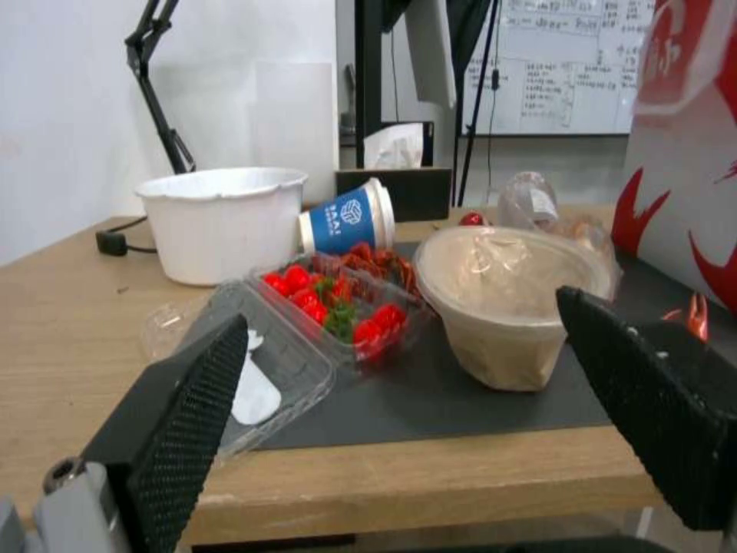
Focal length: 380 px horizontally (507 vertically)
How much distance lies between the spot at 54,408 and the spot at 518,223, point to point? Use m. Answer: 0.488 metres
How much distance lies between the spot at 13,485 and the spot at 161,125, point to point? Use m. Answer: 0.537 metres
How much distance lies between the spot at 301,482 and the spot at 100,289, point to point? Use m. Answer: 0.383 metres
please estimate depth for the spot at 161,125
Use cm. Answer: 63.3 centimetres
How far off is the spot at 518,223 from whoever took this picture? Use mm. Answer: 489 millimetres
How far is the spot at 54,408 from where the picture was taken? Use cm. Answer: 26.0 centimetres
